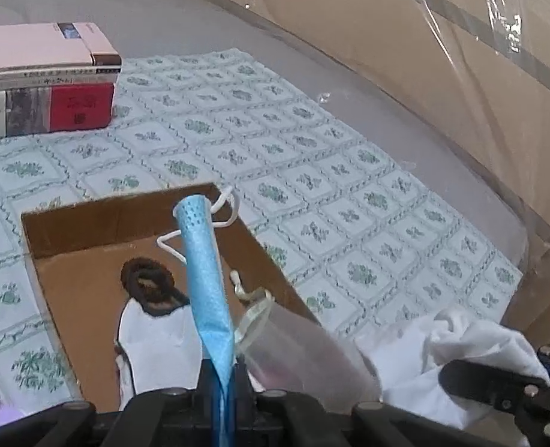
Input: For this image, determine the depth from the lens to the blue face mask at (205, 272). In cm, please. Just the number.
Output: 14.7
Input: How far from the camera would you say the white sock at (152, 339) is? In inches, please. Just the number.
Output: 13.6
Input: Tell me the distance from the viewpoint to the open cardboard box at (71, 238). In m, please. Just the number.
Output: 0.406
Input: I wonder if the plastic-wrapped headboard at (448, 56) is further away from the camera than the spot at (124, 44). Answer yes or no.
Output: Yes.
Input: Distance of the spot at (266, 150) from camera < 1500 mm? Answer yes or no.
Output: Yes.
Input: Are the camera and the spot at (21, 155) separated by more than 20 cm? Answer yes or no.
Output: Yes.
